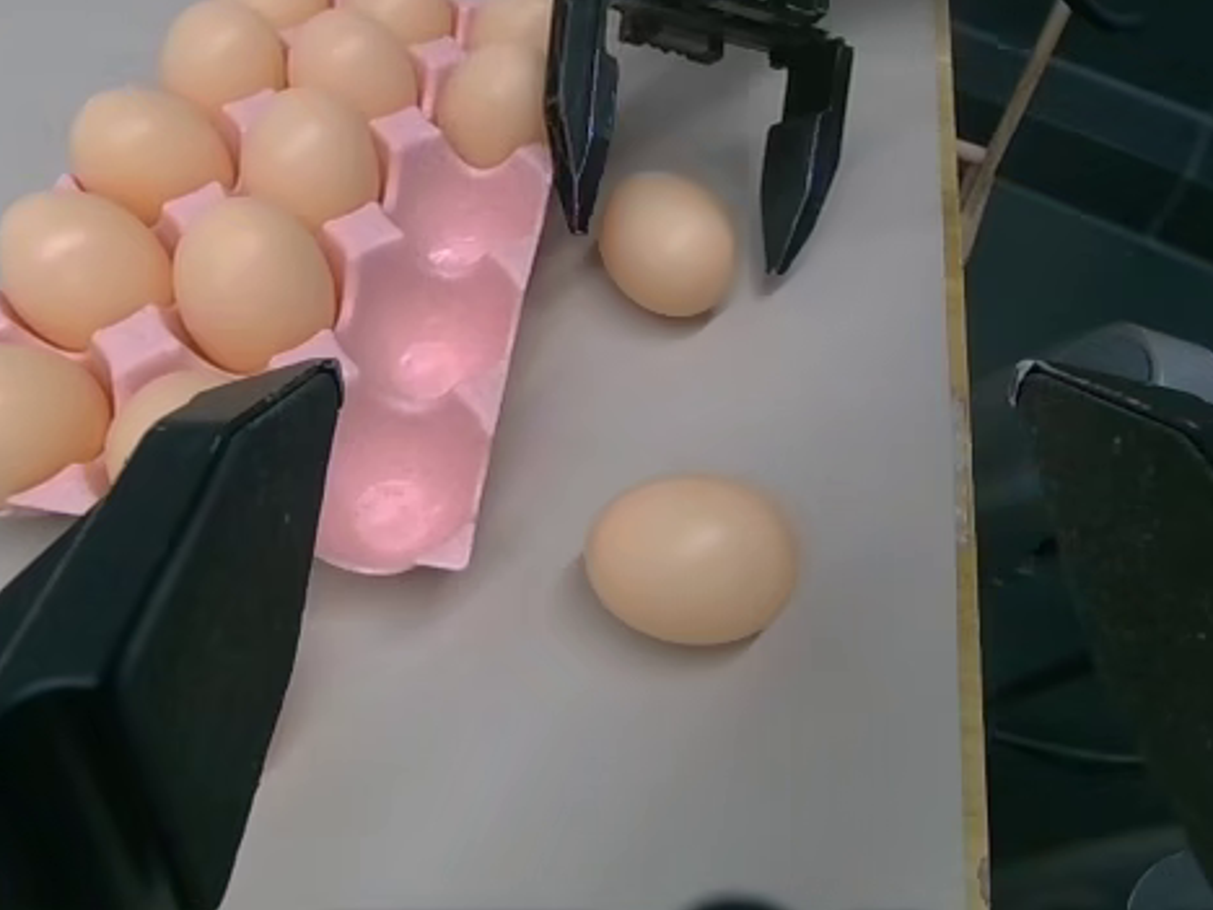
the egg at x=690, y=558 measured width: 5cm
